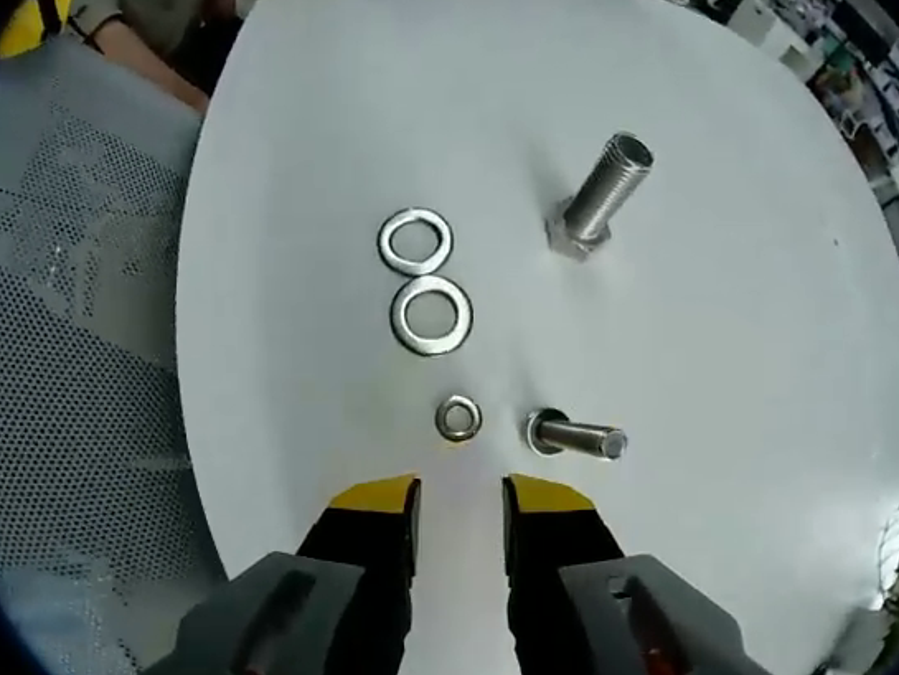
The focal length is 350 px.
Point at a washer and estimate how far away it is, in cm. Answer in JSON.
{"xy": [404, 266], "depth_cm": 15.6}
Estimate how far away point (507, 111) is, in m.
0.187
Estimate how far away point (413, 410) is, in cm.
14.1
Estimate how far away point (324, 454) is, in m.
0.134
